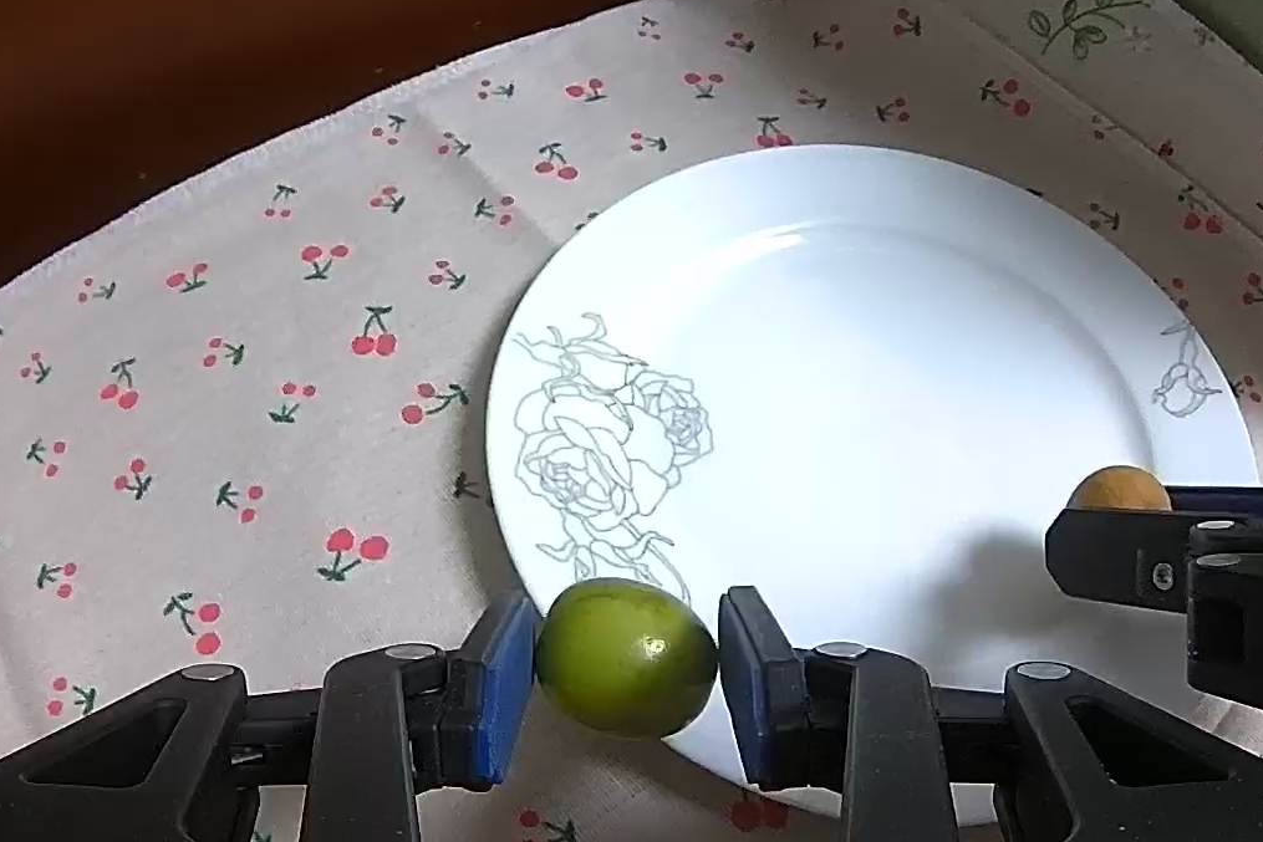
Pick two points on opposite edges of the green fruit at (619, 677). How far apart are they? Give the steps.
Actual size ≈ 2.5 cm
Edge pixels: (602, 730), (650, 587)
Size in pixels = √((650 - 602)² + (730 - 587)²) = 151 px
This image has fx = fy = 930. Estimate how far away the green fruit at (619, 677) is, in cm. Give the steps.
Depth = focal length × actual size / size in pixels = 930 × 2.5 / 151 = 15.4 cm
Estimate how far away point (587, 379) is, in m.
0.23
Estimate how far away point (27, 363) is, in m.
0.24
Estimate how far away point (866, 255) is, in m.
0.27
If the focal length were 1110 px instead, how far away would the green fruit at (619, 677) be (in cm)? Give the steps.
Depth = focal length × actual size / size in pixels = 1110 × 2.5 / 151 = 18.4 cm
